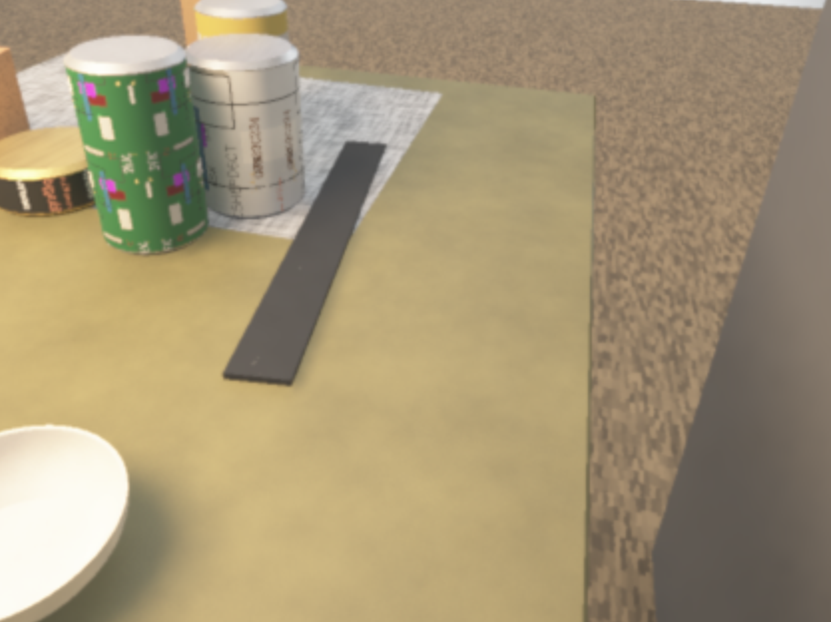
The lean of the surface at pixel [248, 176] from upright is 0°.
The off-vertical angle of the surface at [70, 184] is 1°.
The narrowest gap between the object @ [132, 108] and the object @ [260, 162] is 0.6 cm.
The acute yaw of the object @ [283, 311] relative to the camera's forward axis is 6°.
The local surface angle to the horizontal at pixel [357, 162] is 0°.
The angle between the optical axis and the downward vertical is 54°.
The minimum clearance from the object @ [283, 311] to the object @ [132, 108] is 5.9 cm.
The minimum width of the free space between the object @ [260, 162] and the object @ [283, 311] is 0.8 cm.
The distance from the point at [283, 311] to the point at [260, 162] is 12.1 cm.
